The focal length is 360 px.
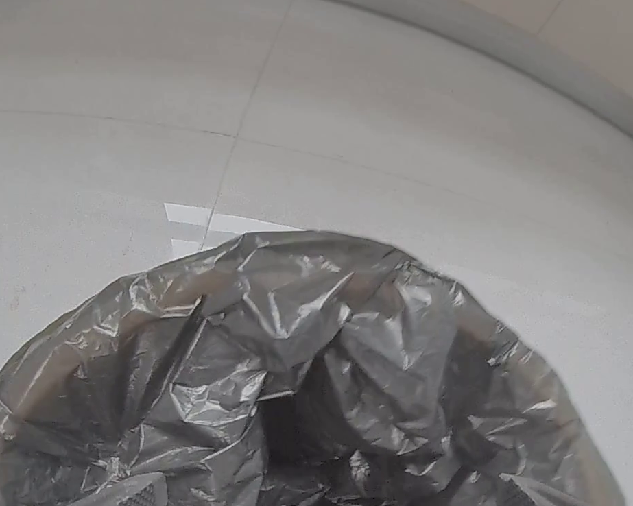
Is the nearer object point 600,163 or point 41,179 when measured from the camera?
point 41,179

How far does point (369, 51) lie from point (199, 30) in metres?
0.299

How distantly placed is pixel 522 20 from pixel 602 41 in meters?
0.181

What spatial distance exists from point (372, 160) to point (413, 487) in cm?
42.3

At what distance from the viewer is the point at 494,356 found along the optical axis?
0.376 ft

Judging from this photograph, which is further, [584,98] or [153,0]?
[584,98]

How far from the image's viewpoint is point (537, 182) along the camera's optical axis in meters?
0.550

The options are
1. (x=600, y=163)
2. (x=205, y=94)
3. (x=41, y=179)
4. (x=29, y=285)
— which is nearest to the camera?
(x=29, y=285)

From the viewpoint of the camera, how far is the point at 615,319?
459mm

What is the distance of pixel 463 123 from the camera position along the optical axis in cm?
57.2

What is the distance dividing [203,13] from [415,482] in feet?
2.457

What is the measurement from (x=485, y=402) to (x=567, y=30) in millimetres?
807

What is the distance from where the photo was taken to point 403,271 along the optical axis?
114 mm

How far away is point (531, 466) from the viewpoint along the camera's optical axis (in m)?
0.101

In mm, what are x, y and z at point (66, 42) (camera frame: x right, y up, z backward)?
(-425, 376, -497)

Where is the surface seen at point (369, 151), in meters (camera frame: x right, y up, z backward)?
(0.073, 0.142, -0.489)

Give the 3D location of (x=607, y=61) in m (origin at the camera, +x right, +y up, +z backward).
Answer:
(0.609, 0.435, -0.584)

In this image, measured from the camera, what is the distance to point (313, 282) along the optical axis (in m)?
0.101

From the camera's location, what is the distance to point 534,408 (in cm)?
10.6

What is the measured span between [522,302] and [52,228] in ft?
1.927

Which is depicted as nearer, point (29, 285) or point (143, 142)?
point (29, 285)

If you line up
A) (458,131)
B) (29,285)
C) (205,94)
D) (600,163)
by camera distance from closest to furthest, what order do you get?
(29,285) → (205,94) → (458,131) → (600,163)

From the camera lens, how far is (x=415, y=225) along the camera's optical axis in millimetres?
446
